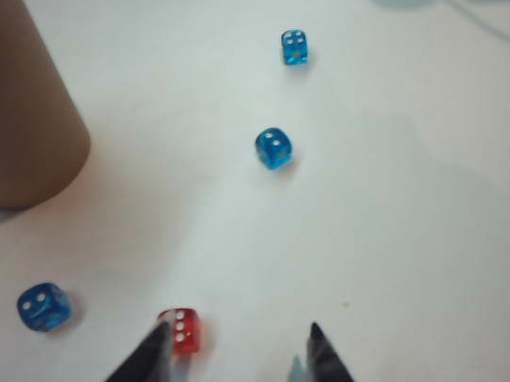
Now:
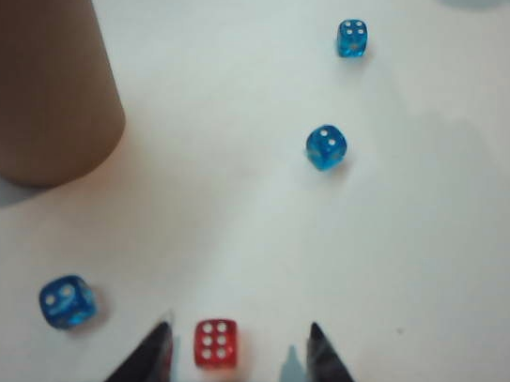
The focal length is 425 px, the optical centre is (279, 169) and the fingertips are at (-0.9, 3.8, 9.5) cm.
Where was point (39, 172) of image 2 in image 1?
[14, 194]
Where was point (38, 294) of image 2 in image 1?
[16, 301]
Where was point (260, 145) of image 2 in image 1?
[215, 150]
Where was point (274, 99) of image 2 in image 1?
[225, 108]
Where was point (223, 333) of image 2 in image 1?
[181, 320]
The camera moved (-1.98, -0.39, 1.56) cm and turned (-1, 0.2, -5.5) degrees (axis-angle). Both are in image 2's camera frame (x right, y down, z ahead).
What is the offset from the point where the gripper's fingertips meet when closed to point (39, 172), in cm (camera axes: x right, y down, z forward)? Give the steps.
In image 1: (14, 194)
Lens distortion: small
With the camera's turn undone = (14, 194) rotated by (1, -0.2, 5.5) degrees = (11, 161)
Shift in x = 11 − 39 = -28 px
Pixels from centre = 11 − 279 = -268 px
Depth = (focal length × move right − pixels from centre × move ahead) / shift = (425 × (-1.98) − (-268) × 1.56) / (-28) = (-841.5 − (-418.08)) / (-28) = -423.42 / (-28) = 15.1 cm
Right of the camera = (x − centre x) × depth / focal length = (39 − 279) × 15.1 / 425 = -8.5 cm
Down from the camera = (y − centre y) × depth / focal length = (172 − 169) × 15.1 / 425 = 0.1 cm
From the fingertips = (right, down, depth) − fingertips = (-8.5, 0.1, 15.1) − (-0.9, 3.8, 9.5) = (-7.6, -3.7, 5.6) cm
If I closed now, would that point be between the fingertips? no
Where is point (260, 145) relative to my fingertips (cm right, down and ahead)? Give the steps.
In image 1: (215, 150)
Lens distortion: small
With the camera's turn undone = (215, 150) rotated by (1, -0.2, 5.5) degrees = (216, 136)
Shift in x = 216 − 260 = -44 px
Pixels from centre = 216 − 279 = -63 px
Depth = (focal length × move right − pixels from centre × move ahead) / shift = (425 × (-1.98) − (-63) × 1.56) / (-44) = (-841.5 − (-98.28)) / (-44) = -743.22 / (-44) = 16.9 cm
Right of the camera = (x − centre x) × depth / focal length = (260 − 279) × 16.9 / 425 = -0.8 cm
Down from the camera = (y − centre y) × depth / focal length = (145 − 169) × 16.9 / 425 = -1.0 cm
From the fingertips = (right, down, depth) − fingertips = (-0.8, -1.0, 16.9) − (-0.9, 3.8, 9.5) = (0.1, -4.8, 7.4) cm
If I closed now, would that point be between the fingertips? no
